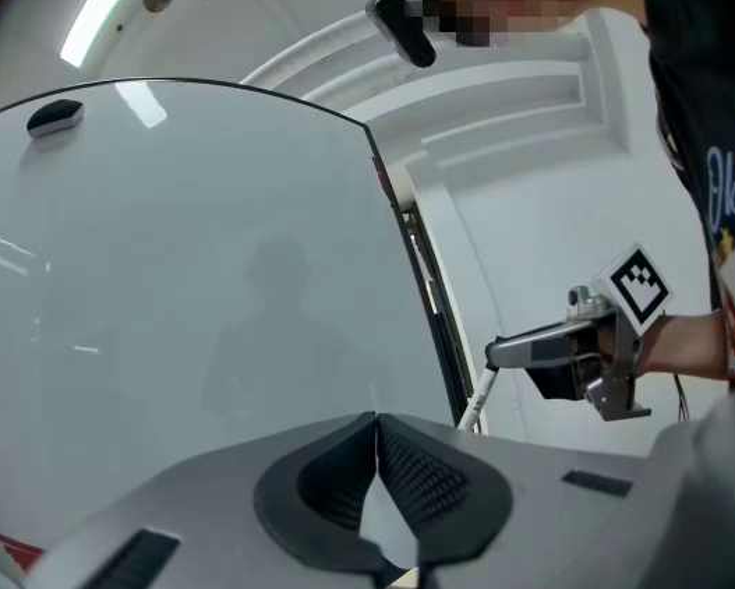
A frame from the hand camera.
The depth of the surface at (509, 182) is 25.5 inches.
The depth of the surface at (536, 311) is 21.5 inches.
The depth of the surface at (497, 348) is 7.4 inches.
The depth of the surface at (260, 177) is 11.3 inches.
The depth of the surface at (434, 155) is 30.7 inches.
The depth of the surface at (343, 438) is 3.0 inches.
